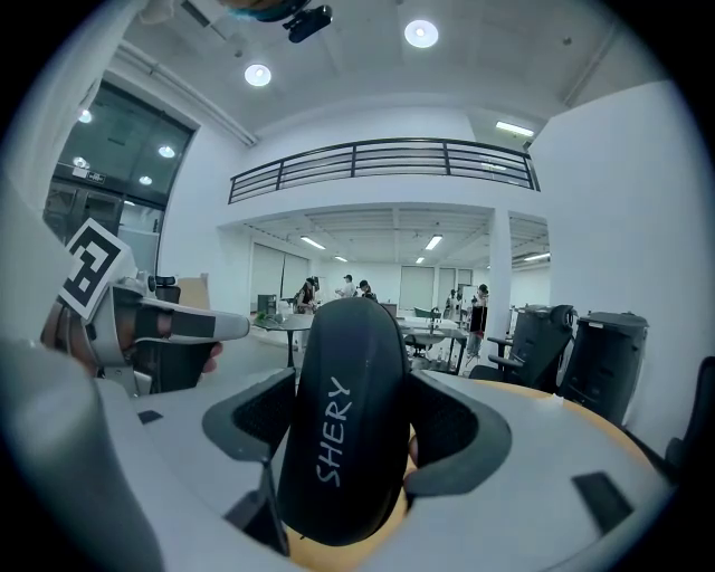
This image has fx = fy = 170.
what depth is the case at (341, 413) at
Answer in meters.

From the lens, the case at (341, 413) is about 0.079 m away.

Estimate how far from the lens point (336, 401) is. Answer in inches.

Looking through the camera, point (336, 401) is about 3.2 in away.

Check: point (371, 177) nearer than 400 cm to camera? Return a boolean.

true

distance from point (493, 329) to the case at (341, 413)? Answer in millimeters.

Between point (493, 329) and the case at (341, 413), the distance is 2589 mm.

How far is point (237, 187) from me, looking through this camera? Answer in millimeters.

From the viewpoint of this photo, point (237, 187) is 2875 mm away.

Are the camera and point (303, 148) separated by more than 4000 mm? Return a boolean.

false

